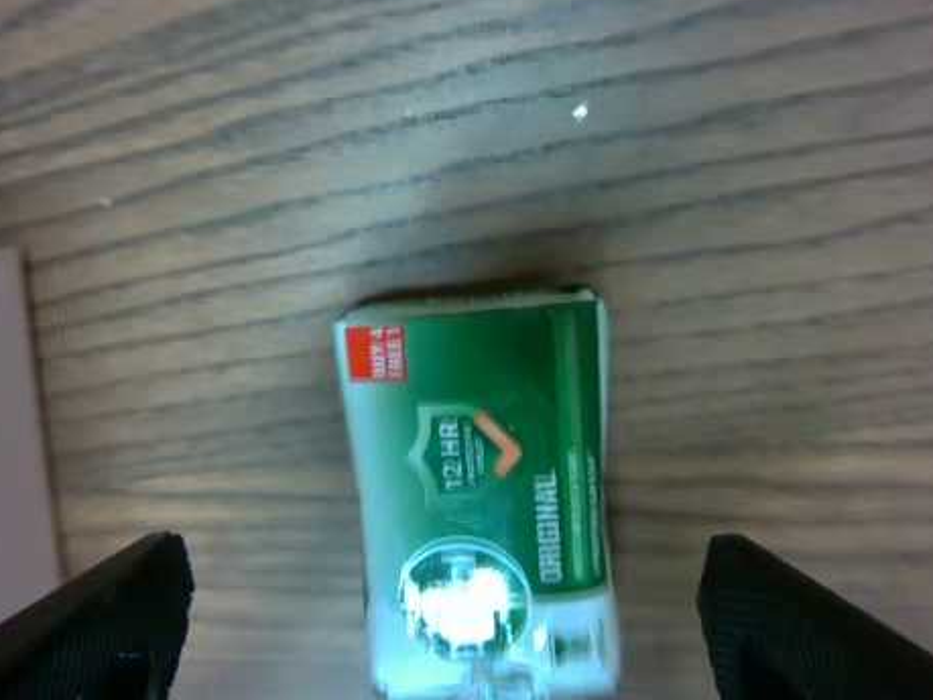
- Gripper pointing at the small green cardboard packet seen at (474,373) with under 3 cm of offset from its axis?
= yes
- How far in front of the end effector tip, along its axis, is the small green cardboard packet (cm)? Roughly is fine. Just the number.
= 4
